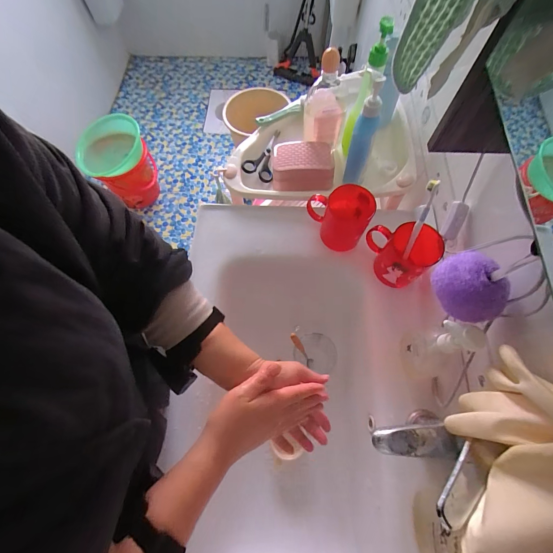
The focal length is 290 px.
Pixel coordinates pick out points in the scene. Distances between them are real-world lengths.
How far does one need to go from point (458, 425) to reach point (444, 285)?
0.513 feet

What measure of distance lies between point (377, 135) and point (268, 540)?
0.867 m

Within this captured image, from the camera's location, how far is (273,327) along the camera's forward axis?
2.078ft

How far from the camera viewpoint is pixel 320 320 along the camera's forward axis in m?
0.622

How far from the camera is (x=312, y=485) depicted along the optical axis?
550mm

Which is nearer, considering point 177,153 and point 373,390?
point 373,390

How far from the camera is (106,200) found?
0.902ft

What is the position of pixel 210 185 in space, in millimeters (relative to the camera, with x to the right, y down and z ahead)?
(-391, -545, 1708)

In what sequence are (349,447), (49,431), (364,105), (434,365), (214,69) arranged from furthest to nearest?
(214,69) → (349,447) → (364,105) → (434,365) → (49,431)

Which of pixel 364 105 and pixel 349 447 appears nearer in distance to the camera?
pixel 364 105

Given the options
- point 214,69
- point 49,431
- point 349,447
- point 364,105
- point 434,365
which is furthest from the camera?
point 214,69

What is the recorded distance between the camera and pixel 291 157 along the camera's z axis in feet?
2.004

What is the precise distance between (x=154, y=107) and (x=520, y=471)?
93.21 inches

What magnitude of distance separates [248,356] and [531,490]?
294 mm

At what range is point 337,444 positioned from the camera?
1.915 feet

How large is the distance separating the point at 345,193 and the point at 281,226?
0.145 metres

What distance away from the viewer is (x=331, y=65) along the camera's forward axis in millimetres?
548

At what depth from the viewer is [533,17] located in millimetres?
223

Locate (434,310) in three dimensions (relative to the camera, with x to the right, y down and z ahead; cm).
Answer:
(29.9, 6.5, 54.3)

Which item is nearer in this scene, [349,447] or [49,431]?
[49,431]

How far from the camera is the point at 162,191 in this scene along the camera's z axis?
1691 mm

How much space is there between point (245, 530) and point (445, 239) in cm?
60.4

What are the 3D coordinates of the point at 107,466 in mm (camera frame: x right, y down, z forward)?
(-112, 126, 187)
